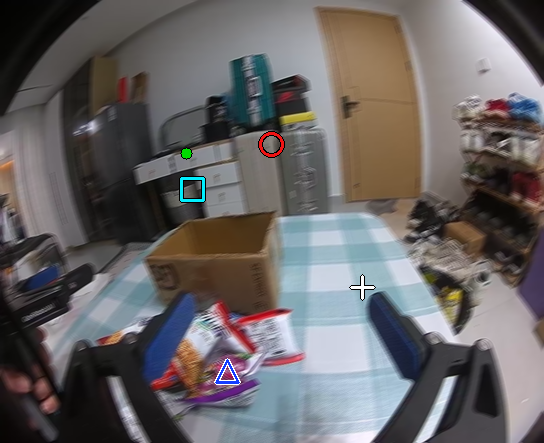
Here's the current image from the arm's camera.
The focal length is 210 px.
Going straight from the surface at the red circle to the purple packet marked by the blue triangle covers 1.66 m.
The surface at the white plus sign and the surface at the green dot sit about 1.82 m from each other.
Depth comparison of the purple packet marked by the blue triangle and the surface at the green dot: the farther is the surface at the green dot.
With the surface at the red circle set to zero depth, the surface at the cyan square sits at 0.26 m.
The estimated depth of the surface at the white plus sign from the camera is 0.36 m.
